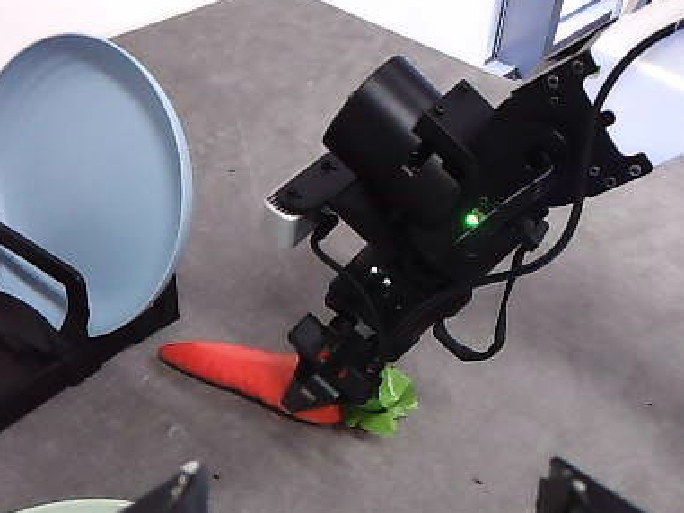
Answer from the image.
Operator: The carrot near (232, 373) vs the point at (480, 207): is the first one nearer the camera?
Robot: no
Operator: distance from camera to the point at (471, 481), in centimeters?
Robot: 50.8 centimeters
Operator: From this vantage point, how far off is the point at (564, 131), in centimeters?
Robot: 38.1 centimeters
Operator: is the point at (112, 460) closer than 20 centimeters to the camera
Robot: no
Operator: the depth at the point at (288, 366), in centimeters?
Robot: 53.2 centimeters
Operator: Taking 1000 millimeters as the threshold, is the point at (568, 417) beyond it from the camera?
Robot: no
